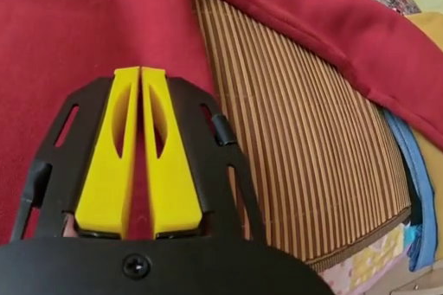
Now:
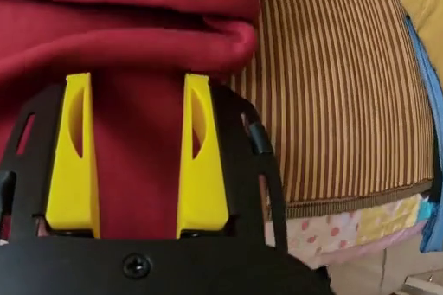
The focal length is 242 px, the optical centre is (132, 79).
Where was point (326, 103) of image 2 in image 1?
[304, 161]
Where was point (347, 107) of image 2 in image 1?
[323, 161]
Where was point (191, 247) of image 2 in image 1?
on the gripper
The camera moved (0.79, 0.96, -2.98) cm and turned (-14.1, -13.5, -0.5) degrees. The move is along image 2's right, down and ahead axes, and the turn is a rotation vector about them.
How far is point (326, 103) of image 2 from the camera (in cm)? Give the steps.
Same point in image 1: (304, 161)
Lens distortion: too large to triangulate
Estimated depth ≈ 15.9 cm
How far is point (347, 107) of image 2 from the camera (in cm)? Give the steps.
Same point in image 1: (323, 161)
Lens distortion: too large to triangulate
Estimated depth ≈ 15.5 cm
